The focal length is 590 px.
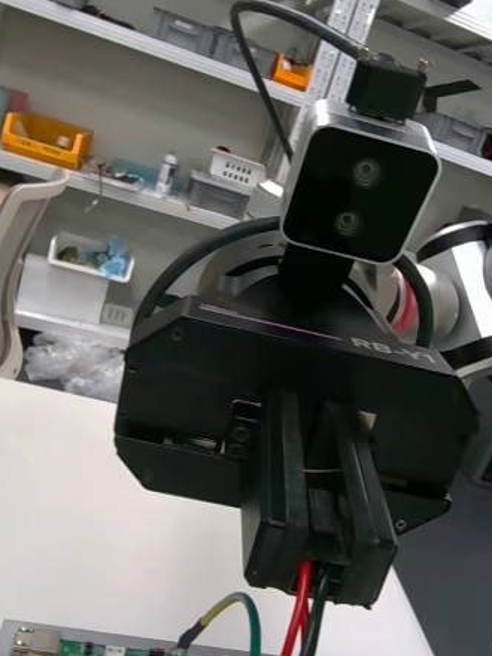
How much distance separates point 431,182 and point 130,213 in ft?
9.238

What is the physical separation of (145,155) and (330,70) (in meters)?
1.001

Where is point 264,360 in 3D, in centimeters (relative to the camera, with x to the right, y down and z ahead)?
(0.6, 1.1, 19.1)

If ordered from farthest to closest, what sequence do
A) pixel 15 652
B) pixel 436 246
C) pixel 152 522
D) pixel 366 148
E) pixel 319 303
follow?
pixel 152 522, pixel 436 246, pixel 15 652, pixel 319 303, pixel 366 148

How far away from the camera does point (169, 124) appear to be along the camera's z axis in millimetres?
2905

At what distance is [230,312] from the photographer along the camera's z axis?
0.655ft

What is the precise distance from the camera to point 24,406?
90.5 centimetres

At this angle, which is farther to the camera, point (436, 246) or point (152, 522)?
point (152, 522)

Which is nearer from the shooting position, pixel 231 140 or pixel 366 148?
pixel 366 148

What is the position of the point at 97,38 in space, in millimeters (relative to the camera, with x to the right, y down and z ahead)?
(-688, -1348, 2749)

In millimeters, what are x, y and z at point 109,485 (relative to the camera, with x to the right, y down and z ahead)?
(-183, 212, 784)

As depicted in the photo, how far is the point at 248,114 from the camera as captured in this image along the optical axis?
2.925 m

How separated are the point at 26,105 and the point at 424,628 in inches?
107.20

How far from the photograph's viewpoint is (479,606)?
199.6 cm

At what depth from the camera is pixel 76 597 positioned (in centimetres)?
58.9

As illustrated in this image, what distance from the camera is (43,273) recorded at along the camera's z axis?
8.848 feet

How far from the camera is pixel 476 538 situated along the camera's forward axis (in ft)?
7.945

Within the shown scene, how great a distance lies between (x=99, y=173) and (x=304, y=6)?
1.245 meters

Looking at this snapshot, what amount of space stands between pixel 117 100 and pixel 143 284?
89.1cm

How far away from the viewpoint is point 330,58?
2451 mm

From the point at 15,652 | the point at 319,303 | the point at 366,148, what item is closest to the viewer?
the point at 366,148

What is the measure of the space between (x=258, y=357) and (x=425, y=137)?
0.087 metres
